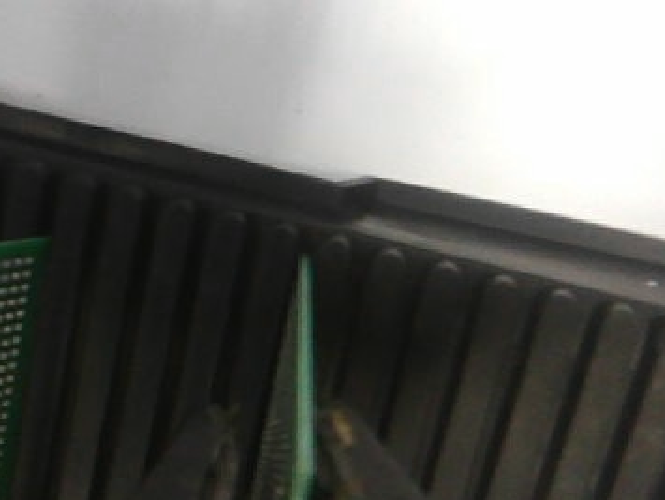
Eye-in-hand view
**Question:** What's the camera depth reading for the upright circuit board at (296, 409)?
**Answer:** about 4.4 in

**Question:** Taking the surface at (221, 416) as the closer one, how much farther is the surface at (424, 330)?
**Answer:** about 1.7 in

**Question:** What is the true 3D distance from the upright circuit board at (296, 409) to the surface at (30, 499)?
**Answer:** about 3.2 in

